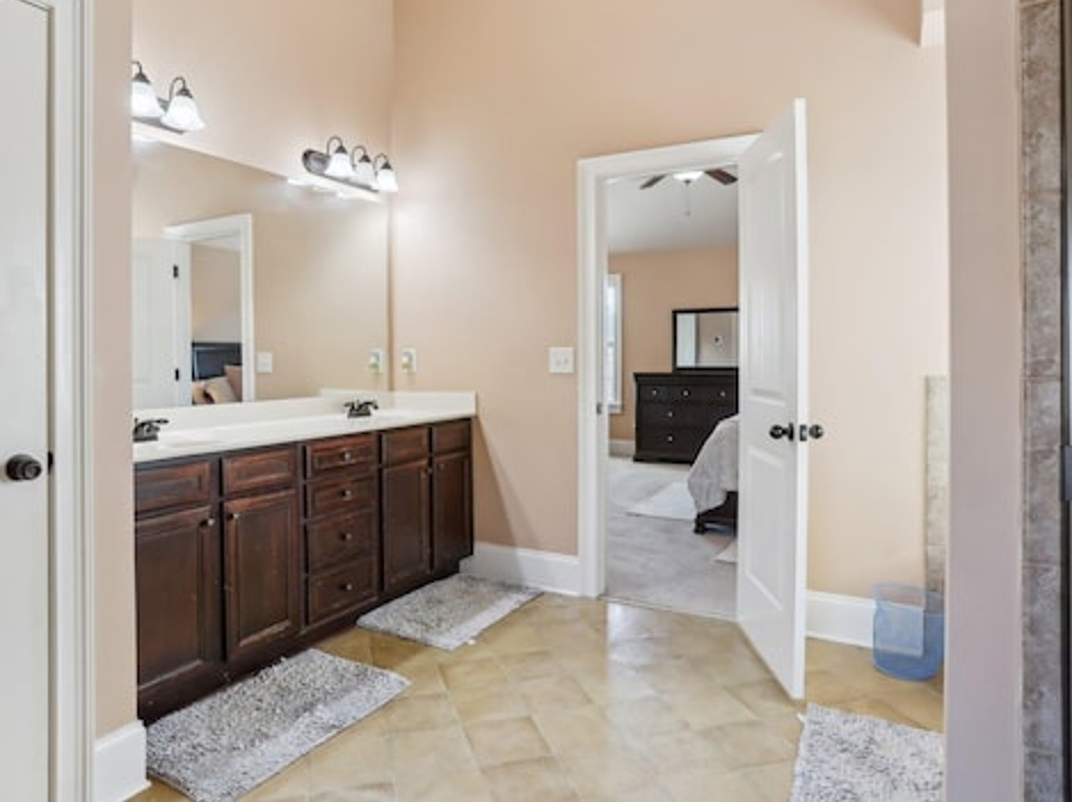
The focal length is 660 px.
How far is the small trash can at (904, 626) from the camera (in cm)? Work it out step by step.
Endpoints: (908, 585), (909, 681)
True size ~ 35.5 cm
Size in the image = sqrt((909 - 908)**2 + (681 - 585)**2) = 96 px
Distance from the camera = focal length * true size / size in the image = 660 * 35.5 / 96 = 244.1 cm
